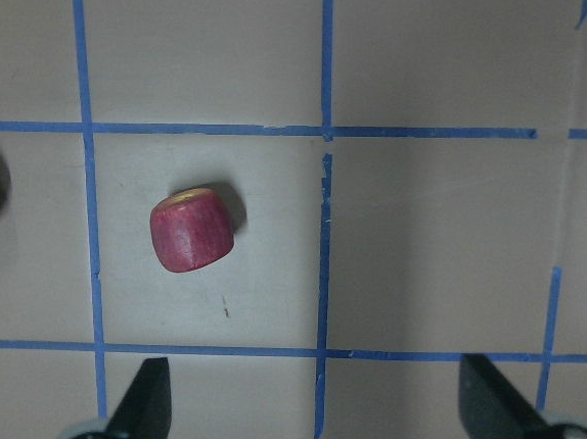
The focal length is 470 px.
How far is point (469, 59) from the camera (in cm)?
45.3
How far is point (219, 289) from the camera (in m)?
0.503
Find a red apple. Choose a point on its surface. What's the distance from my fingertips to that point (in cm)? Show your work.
Where the fingertips would meet: at (311, 365), depth ≈ 16.0 cm
Red apple: at (191, 227), depth ≈ 43.6 cm
Forward = object depth - fingertip depth = 43.6 - 16.0 = 27.6 cm
Right of the fingertips ≈ -8.9 cm
Down from the fingertips ≈ -2.9 cm
Total distance = sqrt(forward^2 + right^2 + down^2) = sqrt(27.6^2 + (-8.9)^2 + (-2.9)^2) = 29.1 cm
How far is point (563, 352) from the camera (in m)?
0.506
